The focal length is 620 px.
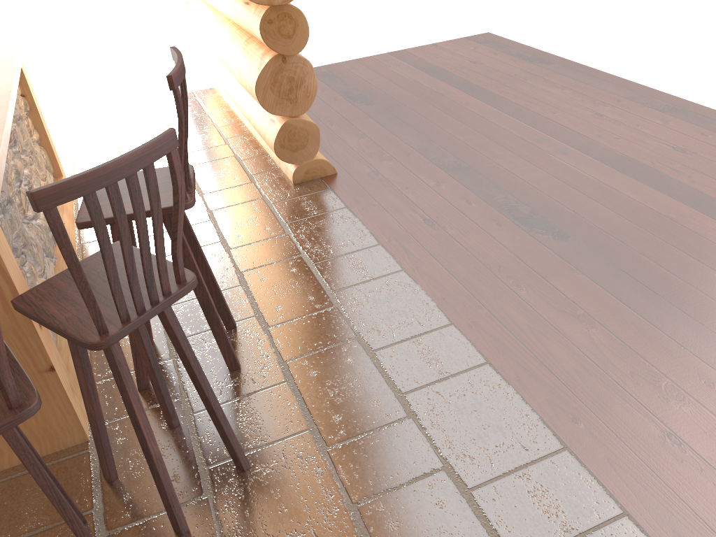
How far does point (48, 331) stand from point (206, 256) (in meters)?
1.32

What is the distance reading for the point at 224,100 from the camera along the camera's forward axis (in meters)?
5.97

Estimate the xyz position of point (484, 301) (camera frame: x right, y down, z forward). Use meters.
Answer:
(0.62, 0.16, 3.03)

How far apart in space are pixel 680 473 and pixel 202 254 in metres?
2.04

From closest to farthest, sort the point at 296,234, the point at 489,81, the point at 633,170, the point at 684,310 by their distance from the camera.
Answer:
the point at 684,310 → the point at 296,234 → the point at 633,170 → the point at 489,81

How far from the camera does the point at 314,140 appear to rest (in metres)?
4.21

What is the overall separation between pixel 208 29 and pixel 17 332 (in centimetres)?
366

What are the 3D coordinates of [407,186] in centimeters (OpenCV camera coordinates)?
(33, -55, 413)

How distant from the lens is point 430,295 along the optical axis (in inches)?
122

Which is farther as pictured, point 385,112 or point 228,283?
point 385,112

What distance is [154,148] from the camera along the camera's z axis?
154cm

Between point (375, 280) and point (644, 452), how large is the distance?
59.7 inches

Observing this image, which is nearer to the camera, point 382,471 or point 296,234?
point 382,471

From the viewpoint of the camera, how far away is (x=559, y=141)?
453 cm

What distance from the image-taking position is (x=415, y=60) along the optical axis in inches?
258

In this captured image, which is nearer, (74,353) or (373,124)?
(74,353)

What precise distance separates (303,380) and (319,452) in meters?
0.40

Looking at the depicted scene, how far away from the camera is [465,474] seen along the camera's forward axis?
2213 millimetres

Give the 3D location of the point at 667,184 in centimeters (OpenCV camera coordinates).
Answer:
(193, -52, 386)

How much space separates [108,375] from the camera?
281 cm

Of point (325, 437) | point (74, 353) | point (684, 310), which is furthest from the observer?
point (684, 310)

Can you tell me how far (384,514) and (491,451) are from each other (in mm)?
468

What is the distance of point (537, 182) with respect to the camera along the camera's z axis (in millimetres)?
4028
